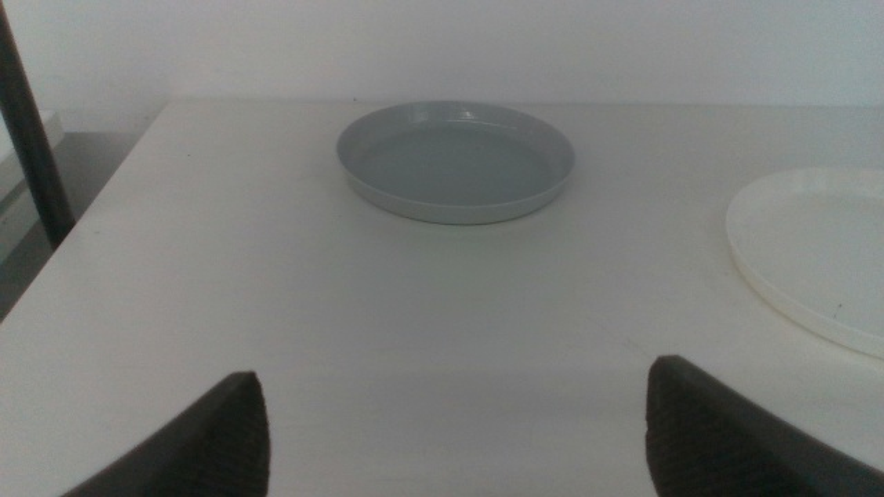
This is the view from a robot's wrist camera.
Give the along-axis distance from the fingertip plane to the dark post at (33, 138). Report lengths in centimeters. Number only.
28.5
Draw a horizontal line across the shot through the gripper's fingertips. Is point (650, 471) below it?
yes
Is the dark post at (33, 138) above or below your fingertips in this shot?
above
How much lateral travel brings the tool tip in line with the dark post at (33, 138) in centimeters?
left: 25.5
